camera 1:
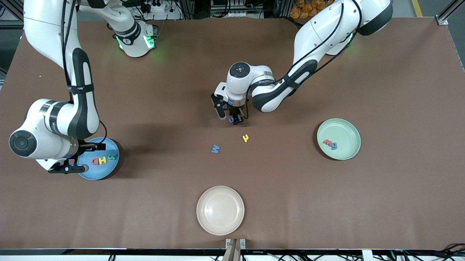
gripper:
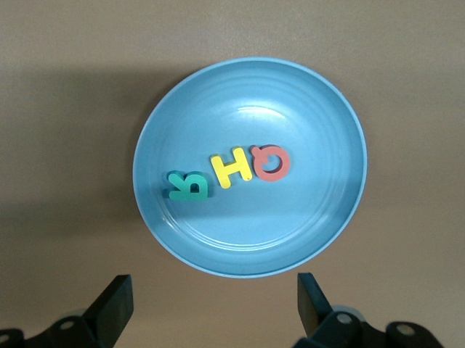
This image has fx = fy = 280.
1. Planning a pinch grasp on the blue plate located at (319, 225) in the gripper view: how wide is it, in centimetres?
19.4
